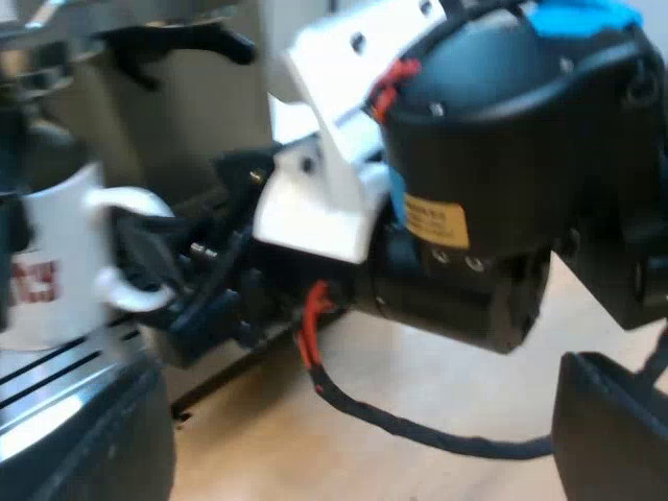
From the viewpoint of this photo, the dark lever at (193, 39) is 367 millimetres away.
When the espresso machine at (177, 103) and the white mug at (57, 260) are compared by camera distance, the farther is the espresso machine.
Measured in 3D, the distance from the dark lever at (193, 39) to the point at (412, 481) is 282 millimetres.
